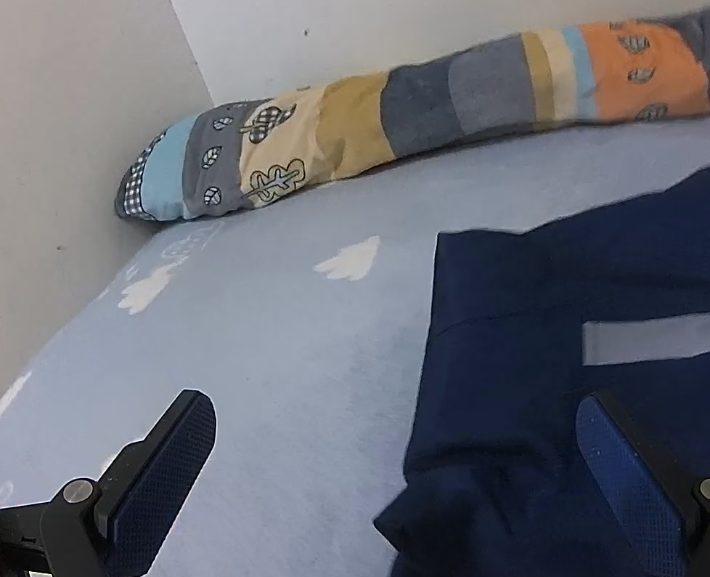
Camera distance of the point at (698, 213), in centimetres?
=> The point at (698, 213) sits about 22.0 cm away.
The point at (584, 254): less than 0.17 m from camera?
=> No
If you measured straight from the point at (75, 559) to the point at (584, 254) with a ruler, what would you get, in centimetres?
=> Around 29.3 cm.
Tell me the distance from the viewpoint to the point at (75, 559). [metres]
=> The camera is 0.051 m from the point at (75, 559).
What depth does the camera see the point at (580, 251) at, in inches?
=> 10.4 in.
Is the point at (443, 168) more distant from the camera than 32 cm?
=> Yes
